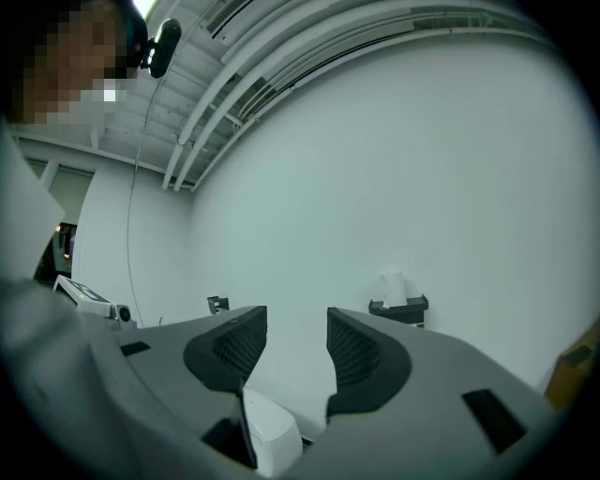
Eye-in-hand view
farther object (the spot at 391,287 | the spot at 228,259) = the spot at 228,259
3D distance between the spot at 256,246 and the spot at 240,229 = 24.1 centimeters
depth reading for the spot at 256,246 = 86.1 centimeters
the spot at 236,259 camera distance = 97.3 centimeters
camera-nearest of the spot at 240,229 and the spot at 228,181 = the spot at 240,229
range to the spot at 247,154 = 113.8 centimeters
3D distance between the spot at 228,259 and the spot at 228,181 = 77.8 centimeters
